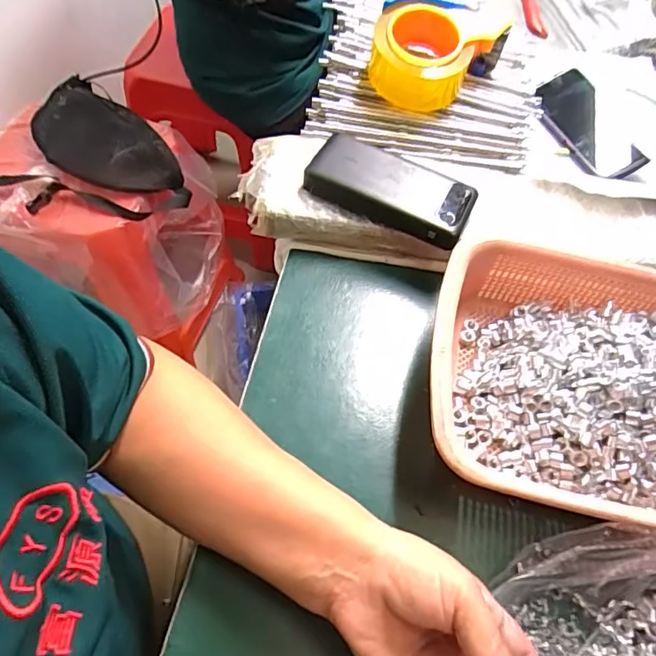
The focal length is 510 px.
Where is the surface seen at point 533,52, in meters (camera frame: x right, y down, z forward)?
(0.267, -0.358, 0.636)

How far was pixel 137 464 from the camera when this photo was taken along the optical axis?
1.092 feet

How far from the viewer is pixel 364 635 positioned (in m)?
0.281

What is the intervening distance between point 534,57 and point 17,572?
2.384 ft

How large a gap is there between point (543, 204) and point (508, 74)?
19.6 cm

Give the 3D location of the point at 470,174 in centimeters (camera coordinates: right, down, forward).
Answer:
(14.8, -15.8, 51.2)

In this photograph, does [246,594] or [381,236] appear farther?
[381,236]

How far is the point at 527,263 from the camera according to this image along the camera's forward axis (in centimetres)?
42.9

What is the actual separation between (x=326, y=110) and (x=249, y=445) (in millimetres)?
369

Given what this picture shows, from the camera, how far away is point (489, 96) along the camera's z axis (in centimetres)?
55.4

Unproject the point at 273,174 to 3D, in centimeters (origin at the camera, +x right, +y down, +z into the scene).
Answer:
(-5.0, -14.3, 47.6)

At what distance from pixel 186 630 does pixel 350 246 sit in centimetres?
33.3

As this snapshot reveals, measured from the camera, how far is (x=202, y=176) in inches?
38.27

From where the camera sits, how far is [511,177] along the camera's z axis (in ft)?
1.700

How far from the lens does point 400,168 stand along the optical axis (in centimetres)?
47.2

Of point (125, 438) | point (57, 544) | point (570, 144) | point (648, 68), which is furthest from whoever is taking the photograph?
point (648, 68)

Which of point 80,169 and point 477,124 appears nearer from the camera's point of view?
point 477,124

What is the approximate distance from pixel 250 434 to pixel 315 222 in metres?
0.212

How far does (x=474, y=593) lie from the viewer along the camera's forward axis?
0.895 feet

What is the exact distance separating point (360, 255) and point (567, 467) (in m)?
0.261

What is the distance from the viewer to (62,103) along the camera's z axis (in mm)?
878

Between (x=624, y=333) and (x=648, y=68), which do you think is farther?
(x=648, y=68)

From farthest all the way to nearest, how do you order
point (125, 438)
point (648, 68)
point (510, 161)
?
point (648, 68) → point (510, 161) → point (125, 438)
